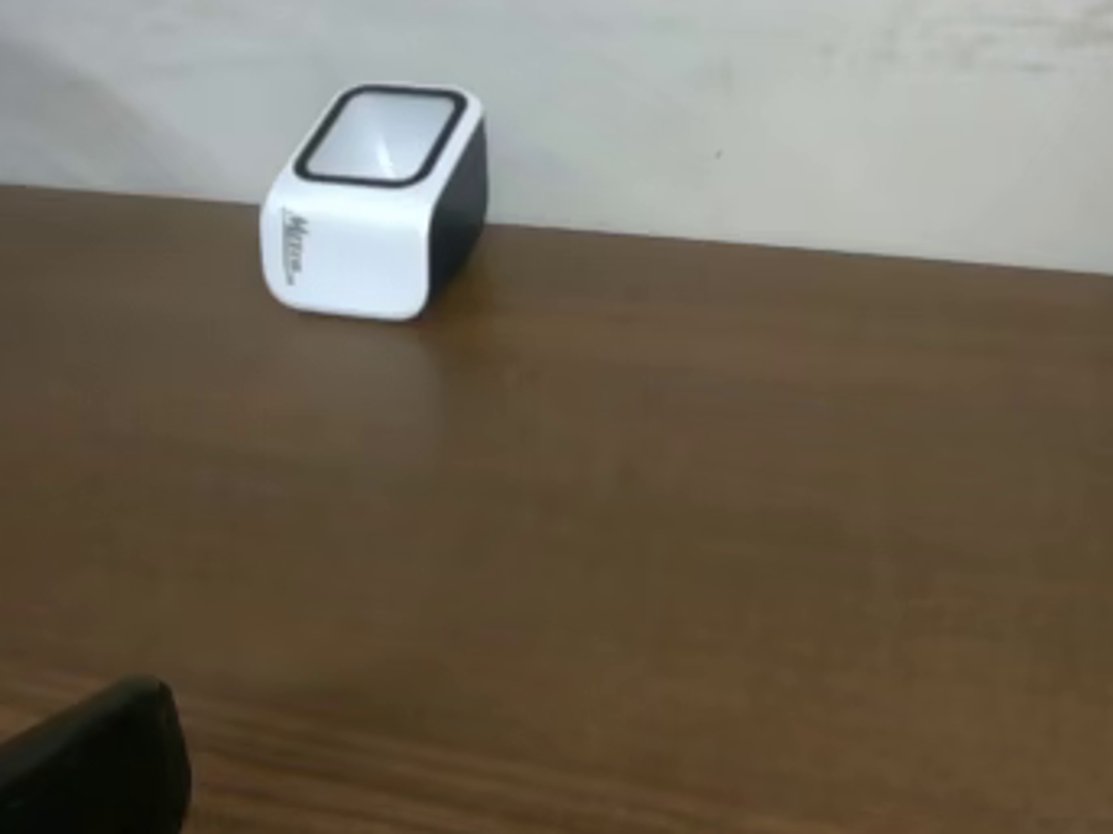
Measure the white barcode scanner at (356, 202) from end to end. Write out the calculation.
True span ~ 11.5 cm
Endpoints: (264, 202), (485, 202)
Span in the image = 485 - 264 = 221 px
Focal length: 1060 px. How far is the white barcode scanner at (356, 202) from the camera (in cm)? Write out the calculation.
Distance = focal length * true span / span in the image = 1060 * 11.5 / 221 = 55.2 cm
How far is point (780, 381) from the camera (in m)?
0.492
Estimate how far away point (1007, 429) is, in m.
0.460
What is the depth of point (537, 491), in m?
0.414
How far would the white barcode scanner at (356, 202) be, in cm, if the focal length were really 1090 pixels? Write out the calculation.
Distance = focal length * true span / span in the image = 1090 * 11.5 / 221 = 56.7 cm
